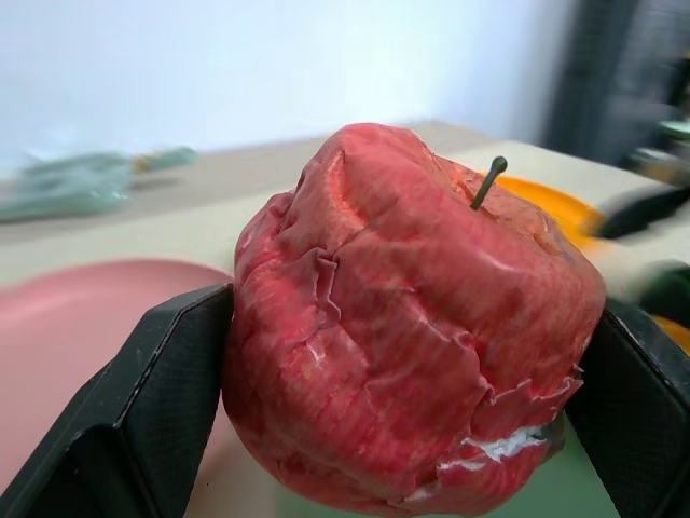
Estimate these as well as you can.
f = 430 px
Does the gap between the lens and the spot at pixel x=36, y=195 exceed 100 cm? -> No.
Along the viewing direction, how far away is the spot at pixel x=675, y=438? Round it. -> 6 cm.
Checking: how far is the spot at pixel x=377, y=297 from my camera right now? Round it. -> 7 cm.
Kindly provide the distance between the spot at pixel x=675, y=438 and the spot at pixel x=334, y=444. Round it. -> 5 cm.
